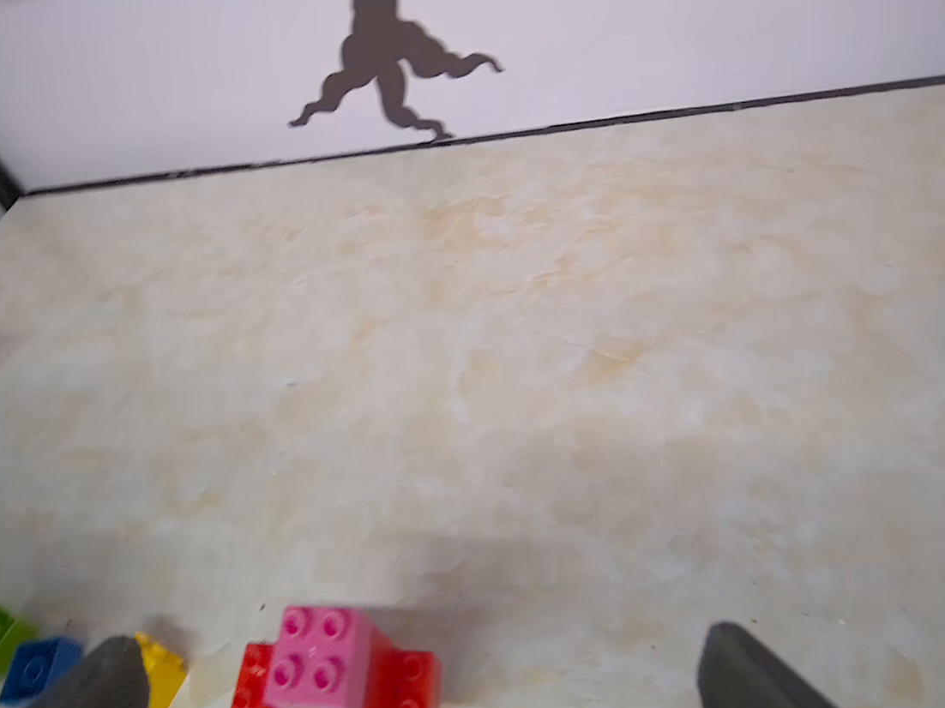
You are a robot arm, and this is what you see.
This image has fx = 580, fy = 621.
<question>Suppose the blue brick at (46, 658) gets packed so it sits right over the pink lego brick at (333, 651). In the photo, does the blue brick at (46, 658) move right or left? Format: JSON</question>
<answer>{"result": "right"}</answer>
<question>Suppose a pointer is wrongly resting on the pink lego brick at (333, 651) instead of the blue brick at (46, 658). To fix it, should it slide right or left in the picture? Format: JSON</question>
<answer>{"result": "left"}</answer>
<question>If this scene were split into depth-ordered layers for compositing, would the layer for the pink lego brick at (333, 651) sit above the layer for the blue brick at (46, 658)? Format: JSON</question>
<answer>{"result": "yes"}</answer>
